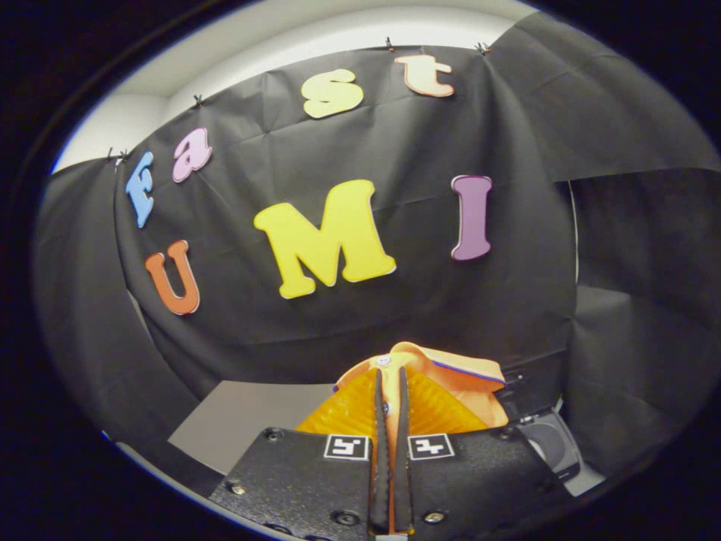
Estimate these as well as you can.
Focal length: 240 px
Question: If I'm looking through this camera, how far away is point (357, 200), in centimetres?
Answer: approx. 64.4 cm

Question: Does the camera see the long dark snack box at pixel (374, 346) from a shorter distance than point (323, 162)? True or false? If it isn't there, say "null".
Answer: null

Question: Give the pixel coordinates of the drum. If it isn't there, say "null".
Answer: null

